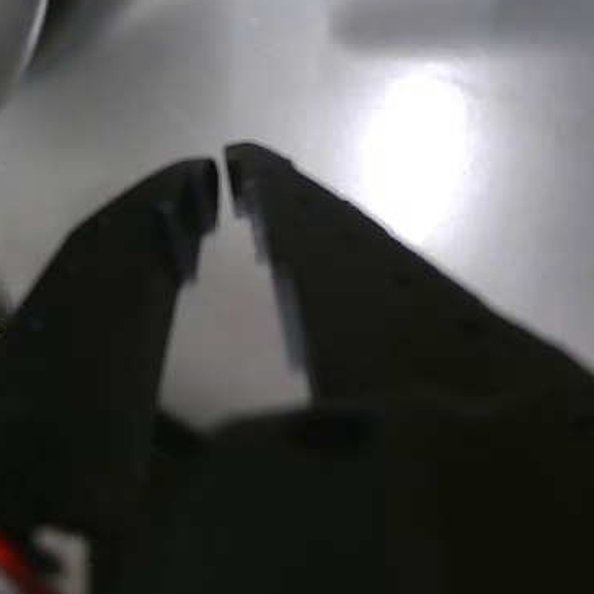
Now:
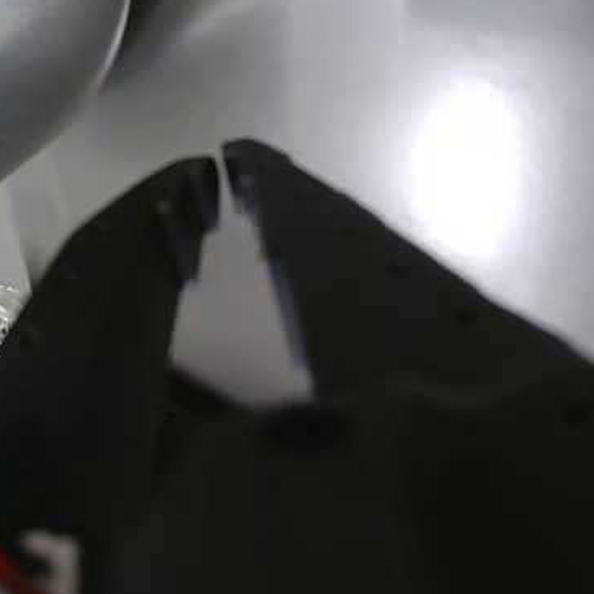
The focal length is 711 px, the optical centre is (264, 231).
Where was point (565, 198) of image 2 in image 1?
[549, 223]
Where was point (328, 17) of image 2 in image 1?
[277, 6]
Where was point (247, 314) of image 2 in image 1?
[184, 329]
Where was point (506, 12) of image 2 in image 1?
[491, 6]
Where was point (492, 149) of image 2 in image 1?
[465, 165]
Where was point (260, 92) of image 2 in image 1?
[197, 90]
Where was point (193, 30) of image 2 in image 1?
[123, 18]
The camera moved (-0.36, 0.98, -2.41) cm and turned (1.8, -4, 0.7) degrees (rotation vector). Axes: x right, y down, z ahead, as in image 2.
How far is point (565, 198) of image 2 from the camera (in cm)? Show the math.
Match in image 1: (549, 223)
Lens distortion: too large to triangulate
Depth: about 15.7 cm
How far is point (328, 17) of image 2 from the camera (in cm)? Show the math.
Match in image 1: (277, 6)
Lens distortion: too large to triangulate
Depth: about 16.6 cm
